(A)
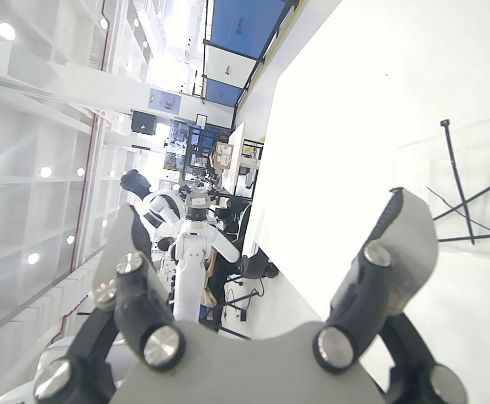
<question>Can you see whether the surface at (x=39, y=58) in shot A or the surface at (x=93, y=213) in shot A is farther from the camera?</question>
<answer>The surface at (x=93, y=213) in shot A</answer>
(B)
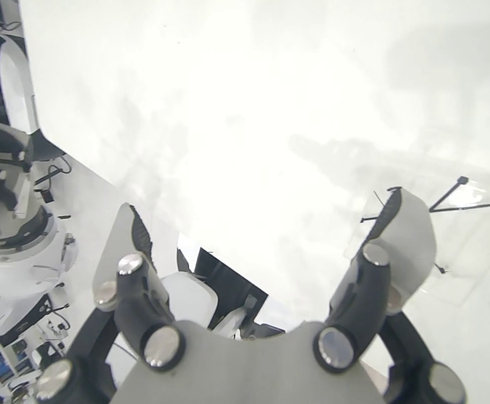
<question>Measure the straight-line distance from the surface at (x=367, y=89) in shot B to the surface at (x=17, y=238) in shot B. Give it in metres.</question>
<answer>0.38m</answer>
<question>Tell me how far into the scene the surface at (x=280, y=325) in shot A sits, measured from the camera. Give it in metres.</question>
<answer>2.09m</answer>
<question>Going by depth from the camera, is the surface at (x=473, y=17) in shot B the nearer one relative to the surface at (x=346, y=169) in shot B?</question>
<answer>Yes</answer>
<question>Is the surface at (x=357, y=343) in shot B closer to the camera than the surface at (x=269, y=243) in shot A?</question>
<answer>Yes</answer>
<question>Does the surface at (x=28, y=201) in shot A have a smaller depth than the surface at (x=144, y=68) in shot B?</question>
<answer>No</answer>
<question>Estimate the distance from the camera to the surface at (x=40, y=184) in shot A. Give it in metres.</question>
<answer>4.47m</answer>
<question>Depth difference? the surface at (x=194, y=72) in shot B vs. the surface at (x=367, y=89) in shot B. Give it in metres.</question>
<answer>0.08m</answer>
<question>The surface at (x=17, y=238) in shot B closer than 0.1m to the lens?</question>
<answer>No</answer>
